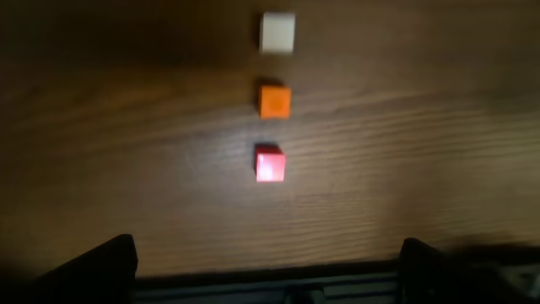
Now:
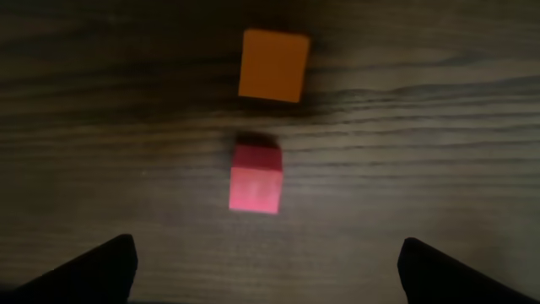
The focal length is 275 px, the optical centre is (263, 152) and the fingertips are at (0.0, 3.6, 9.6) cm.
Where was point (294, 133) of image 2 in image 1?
[286, 138]
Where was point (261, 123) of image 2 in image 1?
[268, 134]
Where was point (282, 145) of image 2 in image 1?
[280, 146]
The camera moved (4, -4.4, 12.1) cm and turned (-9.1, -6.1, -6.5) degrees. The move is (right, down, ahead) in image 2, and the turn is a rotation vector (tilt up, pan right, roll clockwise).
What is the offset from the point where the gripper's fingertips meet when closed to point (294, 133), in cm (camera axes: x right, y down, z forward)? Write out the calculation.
Same point in image 1: (286, 138)
Lens distortion: small
Without the rotation = (286, 138) rotated by (9.1, 6.1, 6.5) degrees = (321, 97)
Shift in y = 97 - 133 = -36 px
Pixels from centre = 97 - 152 = -55 px
Depth = (focal length * move down - pixels from centre * move ahead) / shift = (275 * (-4.4) - (-55) * 12.1) / (-36) = (-1210 - (-665.5)) / (-36) = -544.5 / (-36) = 15.1 cm
Right of the camera = (x - centre x) * depth / focal length = (294 - 263) * 15.1 / 275 = 1.7 cm
Down from the camera = (y - centre y) * depth / focal length = (133 - 152) * 15.1 / 275 = -1.0 cm
From the fingertips = (right, down, depth) - fingertips = (1.7, -1.0, 15.1) - (0.0, 3.6, 9.6) = (1.7, -4.6, 5.5) cm
Between the fingers? no
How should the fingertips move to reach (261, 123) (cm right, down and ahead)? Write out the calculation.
Same point in image 1: (268, 134)
Lens distortion: small
Without the rotation = (268, 134) rotated by (9.1, 6.1, 6.5) degrees = (303, 91)
Shift in x = 303 - 261 = 42 px
Pixels from centre = 303 - 263 = 40 px
Depth = (focal length * move right - pixels from centre * move ahead) / shift = (275 * 4 - 40 * 12.1) / 42 = (1100 - 484) / 42 = 616 / 42 = 14.7 cm
Right of the camera = (x - centre x) * depth / focal length = (261 - 263) * 14.7 / 275 = -0.1 cm
Down from the camera = (y - centre y) * depth / focal length = (123 - 152) * 14.7 / 275 = -1.6 cm
From the fingertips = (right, down, depth) - fingertips = (-0.1, -1.6, 14.7) - (0.0, 3.6, 9.6) = (-0.1, -5.2, 5.1) cm
Between the fingers? no
